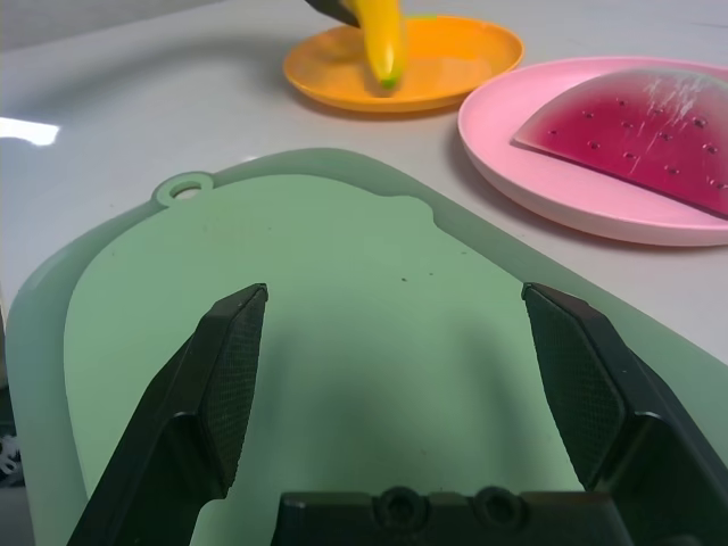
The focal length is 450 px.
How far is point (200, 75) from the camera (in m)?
0.419
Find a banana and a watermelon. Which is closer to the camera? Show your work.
Banana: at (380, 39), depth ≈ 32.7 cm
Watermelon: at (638, 120), depth ≈ 24.5 cm
Depths: 24.5 < 32.7
Closer: watermelon
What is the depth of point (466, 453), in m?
0.154
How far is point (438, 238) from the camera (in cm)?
23.4
